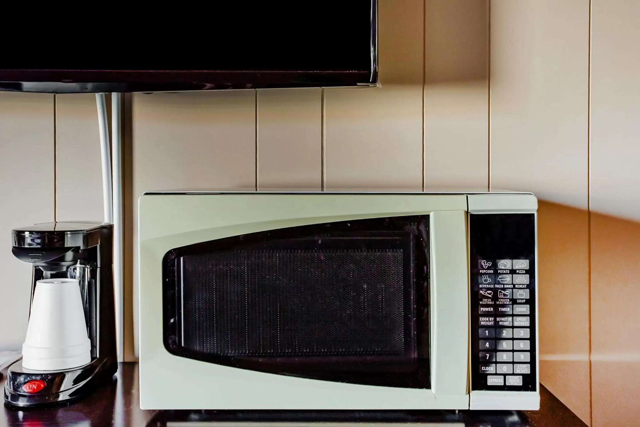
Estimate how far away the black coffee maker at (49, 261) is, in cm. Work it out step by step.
Edges: (59, 221), (58, 403)
Actual span ≈ 28.5 cm
Span in pixels = √((59 - 58)² + (403 - 221)²) = 182 px
Focal length ≈ 480 px
Depth = focal length × actual span / span in pixels = 480 × 28.5 / 182 = 75.2 cm
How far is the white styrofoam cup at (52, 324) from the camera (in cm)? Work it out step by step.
Edges: (56, 278), (56, 370)
Actual span ≈ 14.0 cm
Span in pixels = 370 - 278 = 92 px
Depth = focal length × actual span / span in pixels = 480 × 14.0 / 92 = 73.0 cm
